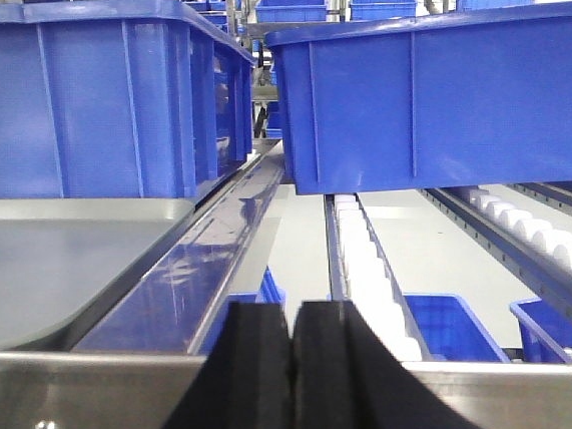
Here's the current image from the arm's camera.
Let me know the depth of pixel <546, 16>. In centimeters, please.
roughly 46 cm
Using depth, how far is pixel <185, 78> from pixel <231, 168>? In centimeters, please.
roughly 21 cm
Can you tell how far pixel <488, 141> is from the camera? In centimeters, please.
roughly 50 cm
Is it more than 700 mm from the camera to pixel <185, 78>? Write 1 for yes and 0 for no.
0
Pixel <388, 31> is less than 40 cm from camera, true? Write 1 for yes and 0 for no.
0
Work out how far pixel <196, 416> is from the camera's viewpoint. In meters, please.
roughly 0.08 m
